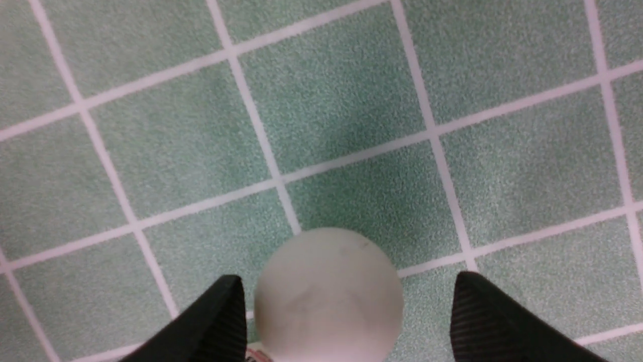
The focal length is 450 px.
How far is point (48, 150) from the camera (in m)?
0.138
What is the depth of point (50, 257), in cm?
14.7
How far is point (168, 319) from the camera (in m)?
0.151
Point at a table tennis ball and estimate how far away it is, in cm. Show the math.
Location: (329, 300)
Edges: (255, 295), (402, 295)
Apparent size = 402 - 255 = 147 px
True size: about 3.7 cm
Depth = focal length * true size / apparent size = 450 * 3.7 / 147 = 11.3 cm
